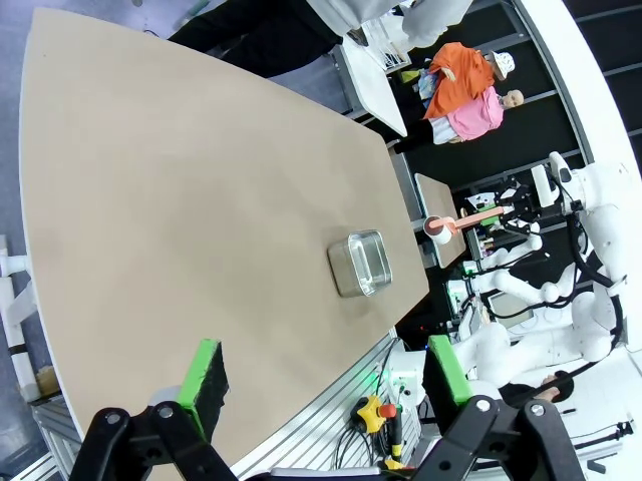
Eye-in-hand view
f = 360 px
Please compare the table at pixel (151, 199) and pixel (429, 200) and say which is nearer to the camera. That would be the table at pixel (151, 199).
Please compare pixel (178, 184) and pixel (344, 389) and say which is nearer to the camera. That would be pixel (178, 184).
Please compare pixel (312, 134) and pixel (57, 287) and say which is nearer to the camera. That would be pixel (57, 287).
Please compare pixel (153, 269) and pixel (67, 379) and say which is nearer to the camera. That would be pixel (67, 379).
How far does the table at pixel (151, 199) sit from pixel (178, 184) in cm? Roughly 5.0 cm in a straight line.
